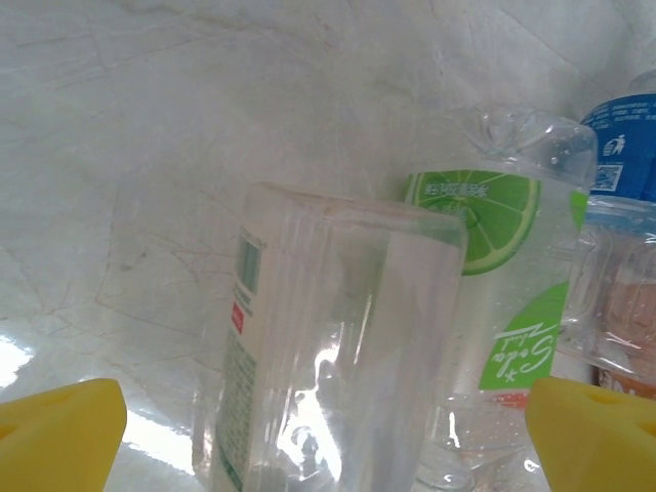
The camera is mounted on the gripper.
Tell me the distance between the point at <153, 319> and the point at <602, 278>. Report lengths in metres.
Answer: 0.235 m
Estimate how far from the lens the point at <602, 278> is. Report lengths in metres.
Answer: 0.226 m
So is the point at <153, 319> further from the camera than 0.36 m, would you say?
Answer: no
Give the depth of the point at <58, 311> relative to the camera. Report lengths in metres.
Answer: 0.133 m
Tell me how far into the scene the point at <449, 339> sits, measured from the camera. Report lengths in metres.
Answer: 0.136 m
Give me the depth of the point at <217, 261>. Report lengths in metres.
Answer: 0.151 m
